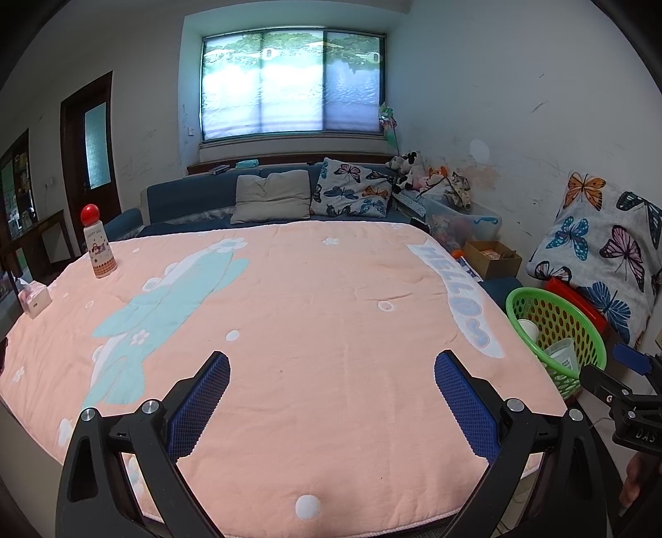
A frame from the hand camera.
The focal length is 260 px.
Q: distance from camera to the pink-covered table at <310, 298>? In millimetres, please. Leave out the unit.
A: 414
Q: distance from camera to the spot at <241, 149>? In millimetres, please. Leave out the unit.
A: 2325
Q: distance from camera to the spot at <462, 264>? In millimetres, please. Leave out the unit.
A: 1133
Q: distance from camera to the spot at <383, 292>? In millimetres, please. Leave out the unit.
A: 429
